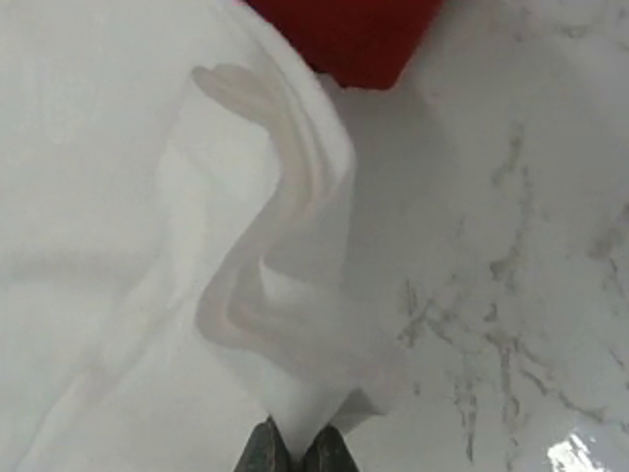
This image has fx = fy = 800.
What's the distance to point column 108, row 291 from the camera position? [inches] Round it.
About 12 inches
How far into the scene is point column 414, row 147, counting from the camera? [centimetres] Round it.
About 23 centimetres
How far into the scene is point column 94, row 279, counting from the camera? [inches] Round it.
About 12 inches
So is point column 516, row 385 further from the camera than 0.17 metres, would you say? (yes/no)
Yes
